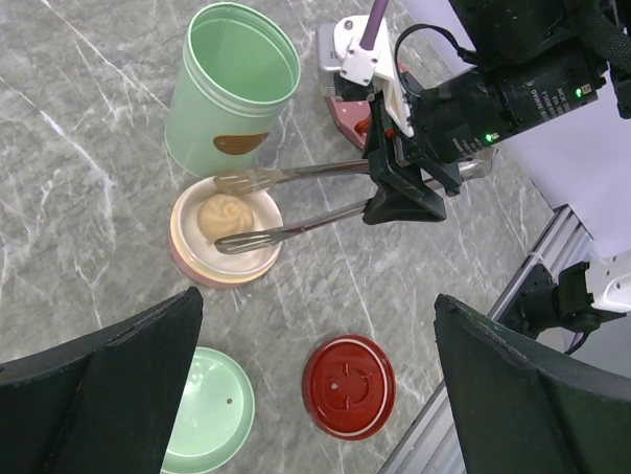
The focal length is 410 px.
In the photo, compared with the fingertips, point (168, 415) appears lower.
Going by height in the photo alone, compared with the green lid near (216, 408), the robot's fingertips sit higher.
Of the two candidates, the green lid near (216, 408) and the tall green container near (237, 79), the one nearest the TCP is the green lid.
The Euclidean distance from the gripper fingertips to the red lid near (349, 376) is 35.9 cm.
